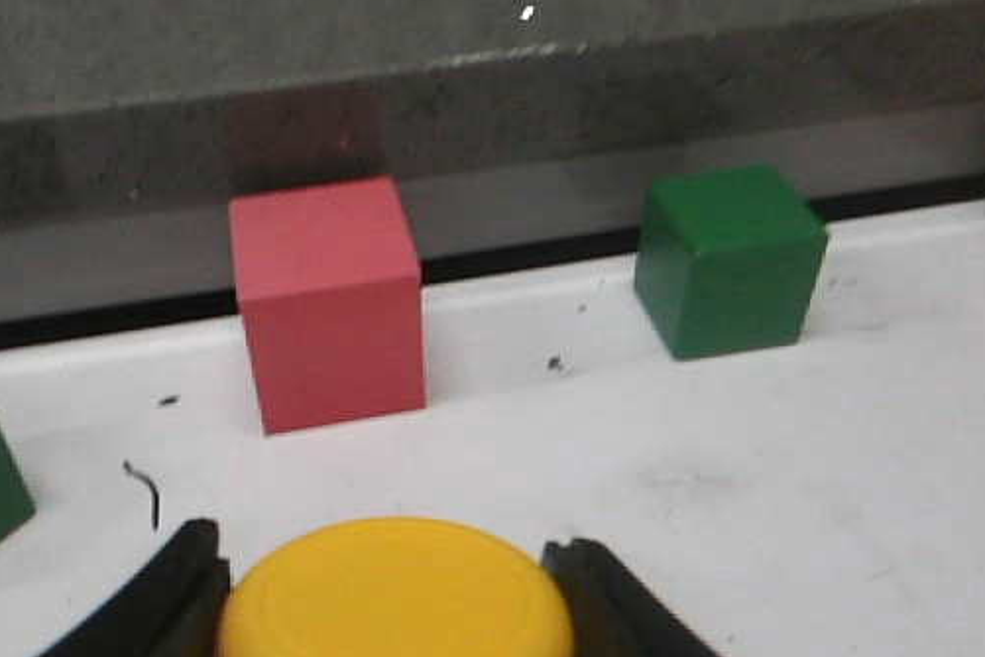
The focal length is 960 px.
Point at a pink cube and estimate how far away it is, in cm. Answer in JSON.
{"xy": [329, 278], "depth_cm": 31.1}
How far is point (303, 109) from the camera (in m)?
0.34
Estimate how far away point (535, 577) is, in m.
0.11
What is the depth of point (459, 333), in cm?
38.2
